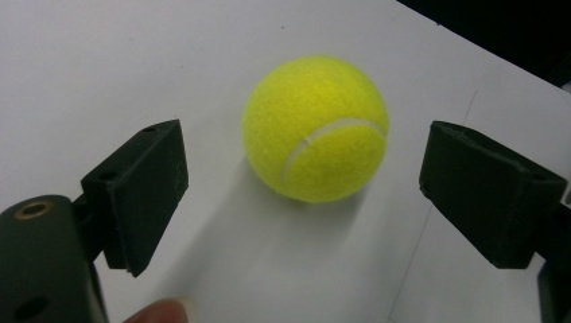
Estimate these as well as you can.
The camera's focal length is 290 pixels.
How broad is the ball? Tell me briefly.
Best guess: 6.1cm.
